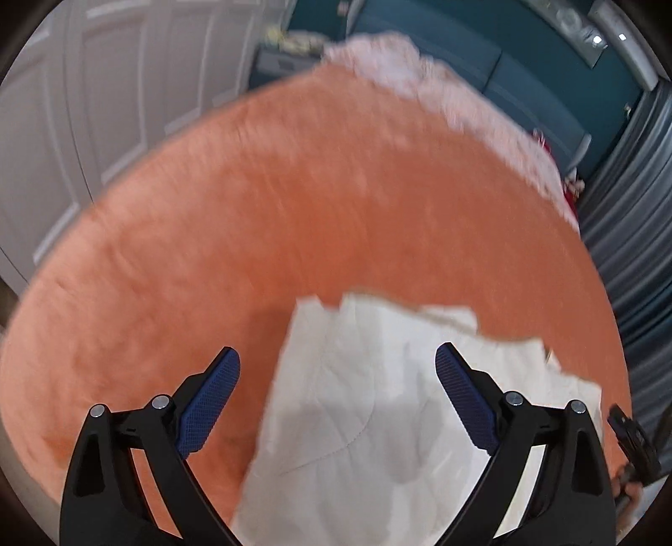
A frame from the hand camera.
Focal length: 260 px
When the spot at pixel (463, 271) and the spot at pixel (194, 259) are compared by camera distance, the farther is the spot at pixel (463, 271).
In camera coordinates, the spot at pixel (142, 269) has a depth of 200 mm.
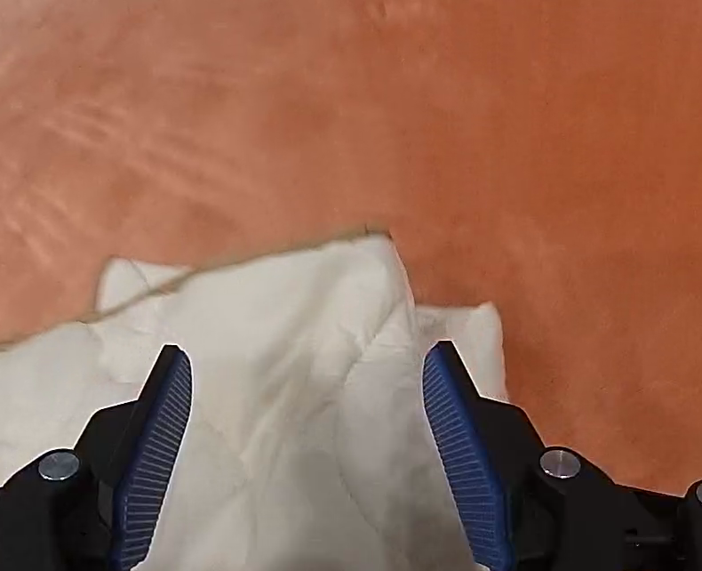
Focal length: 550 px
When the spot at pixel (354, 9) and the spot at pixel (506, 151) are compared by camera distance, the farther is the spot at pixel (354, 9).
In camera coordinates, the spot at pixel (608, 68) has a depth of 288 mm.
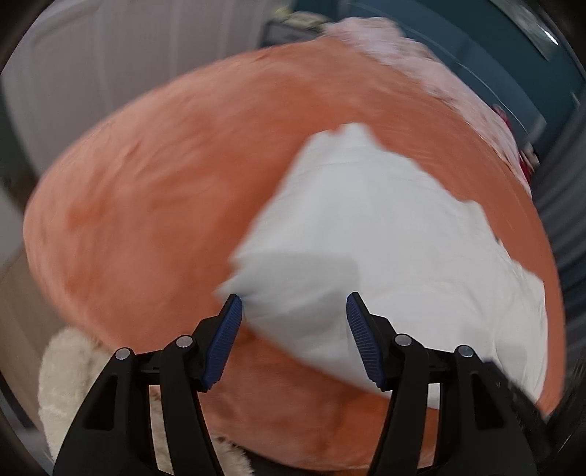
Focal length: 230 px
When the spot at pixel (252, 304) and the spot at pixel (285, 142) are compared by camera distance, the farther is the spot at pixel (285, 142).
In camera coordinates, the spot at pixel (155, 148) has a depth of 202 mm.
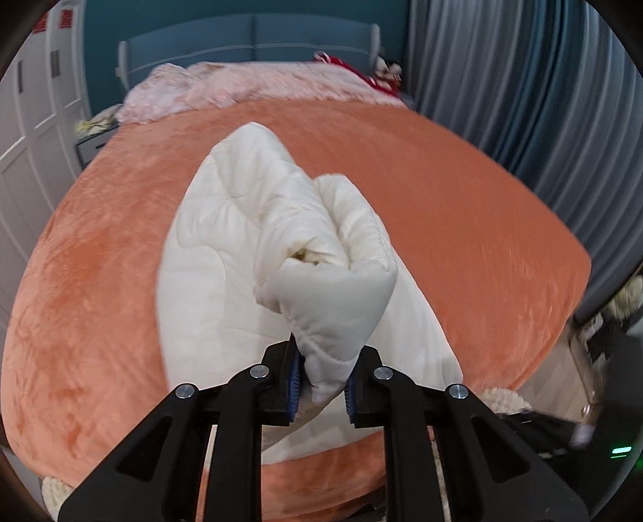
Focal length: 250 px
When the spot at pixel (139, 348) and the spot at pixel (366, 114) are compared by camera distance, the farther is the spot at pixel (366, 114).
In camera coordinates, the spot at pixel (305, 54) has a depth of 1306 mm.
